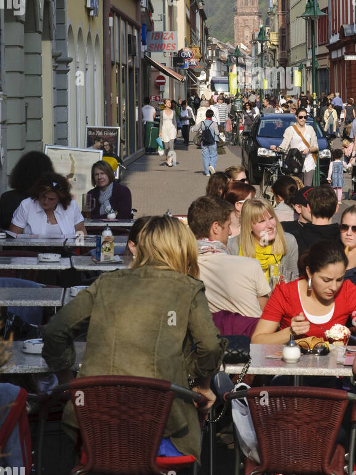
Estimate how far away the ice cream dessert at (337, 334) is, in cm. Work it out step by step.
Edge pixels: (324, 333), (350, 333)
True size ≈ 14.4 cm
Size in pixels = 350 − 324 = 26 px
Focal length ≈ 1160 px
Depth = focal length × true size / size in pixels = 1160 × 14.4 / 26 = 642.5 cm
